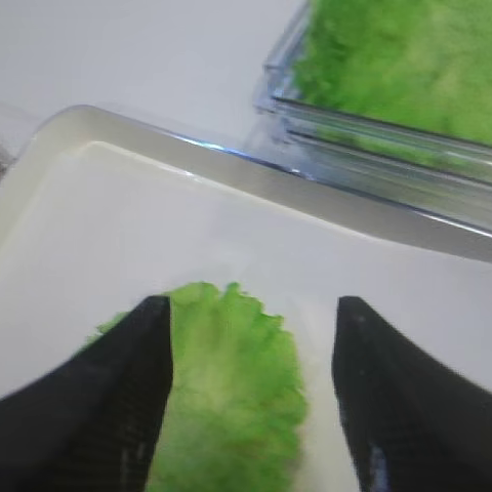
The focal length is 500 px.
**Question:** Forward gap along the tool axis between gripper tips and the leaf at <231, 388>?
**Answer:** About 6.5 cm, forward only.

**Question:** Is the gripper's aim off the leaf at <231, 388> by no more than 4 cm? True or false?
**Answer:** false

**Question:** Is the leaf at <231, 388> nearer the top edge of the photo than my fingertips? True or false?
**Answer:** False.

